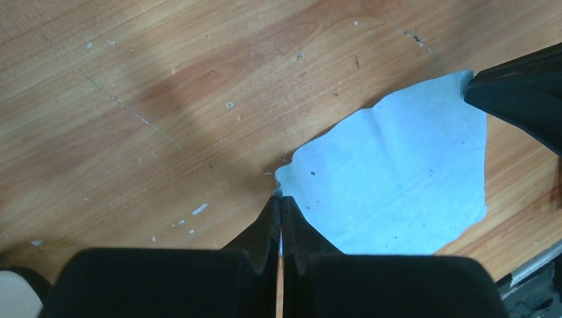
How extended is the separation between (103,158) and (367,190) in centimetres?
13.6

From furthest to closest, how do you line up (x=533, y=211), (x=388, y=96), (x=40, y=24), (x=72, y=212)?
(x=533, y=211)
(x=388, y=96)
(x=72, y=212)
(x=40, y=24)

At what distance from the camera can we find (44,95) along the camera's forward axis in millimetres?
115

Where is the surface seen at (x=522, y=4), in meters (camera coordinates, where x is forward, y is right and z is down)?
(0.165, 0.132, -0.085)

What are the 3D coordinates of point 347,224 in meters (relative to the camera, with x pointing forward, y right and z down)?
(0.185, 0.040, 0.040)

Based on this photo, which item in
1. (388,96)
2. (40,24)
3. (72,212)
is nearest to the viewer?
(40,24)

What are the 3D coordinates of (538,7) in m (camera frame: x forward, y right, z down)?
(0.169, 0.144, -0.085)

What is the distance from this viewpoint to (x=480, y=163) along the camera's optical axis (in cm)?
19.9

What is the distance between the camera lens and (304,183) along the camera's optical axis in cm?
16.4

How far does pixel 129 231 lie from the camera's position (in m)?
0.145

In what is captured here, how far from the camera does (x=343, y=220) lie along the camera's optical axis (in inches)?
7.18

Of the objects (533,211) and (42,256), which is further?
(533,211)

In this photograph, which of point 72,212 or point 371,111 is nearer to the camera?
point 72,212

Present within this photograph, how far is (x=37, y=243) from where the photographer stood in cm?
13.4

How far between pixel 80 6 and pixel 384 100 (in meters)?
0.138

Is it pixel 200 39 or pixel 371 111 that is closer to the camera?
pixel 200 39

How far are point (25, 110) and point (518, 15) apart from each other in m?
0.241

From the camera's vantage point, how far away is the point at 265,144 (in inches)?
5.90

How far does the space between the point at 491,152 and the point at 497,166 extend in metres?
0.015

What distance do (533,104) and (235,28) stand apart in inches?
4.95

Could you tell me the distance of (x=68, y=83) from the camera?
0.116 metres

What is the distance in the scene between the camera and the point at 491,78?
5.21 inches

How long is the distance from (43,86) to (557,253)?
0.408 m
